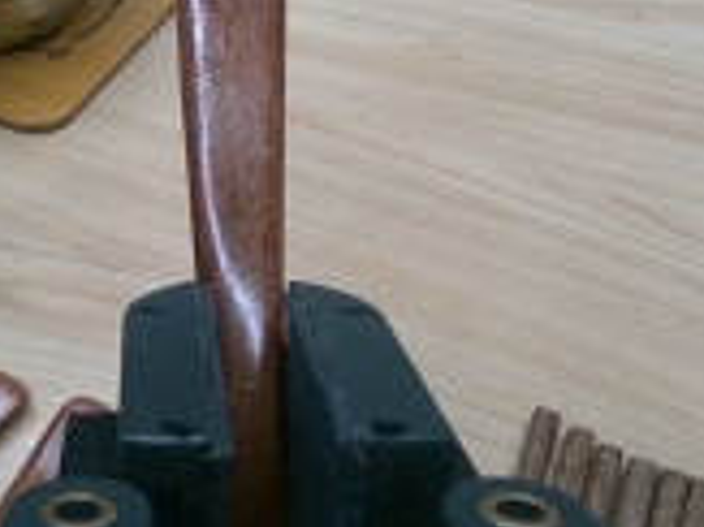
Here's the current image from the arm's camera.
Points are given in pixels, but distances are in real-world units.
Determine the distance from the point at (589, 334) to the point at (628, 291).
That's roughly 2.2 centimeters.
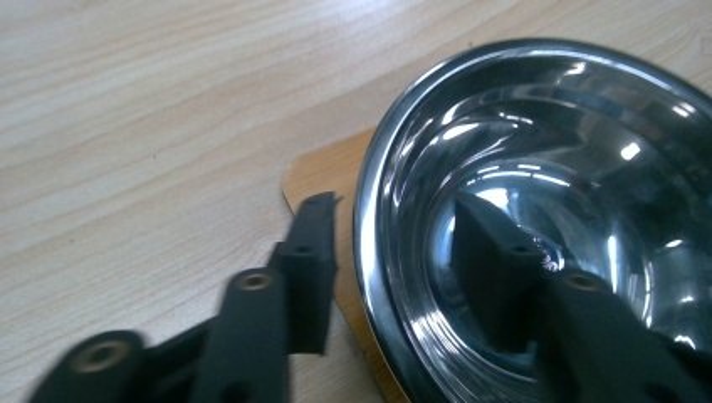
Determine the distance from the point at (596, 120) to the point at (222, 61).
That's roughly 15.4 centimeters.
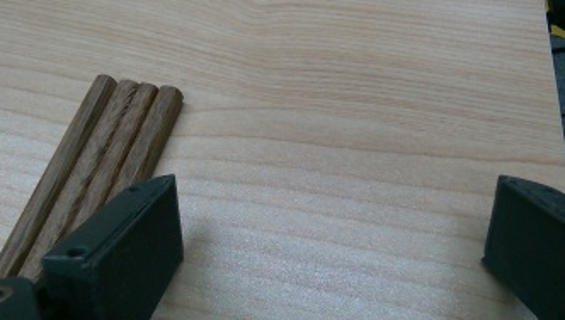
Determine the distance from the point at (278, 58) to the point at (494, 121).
That's roughly 7.7 centimeters.
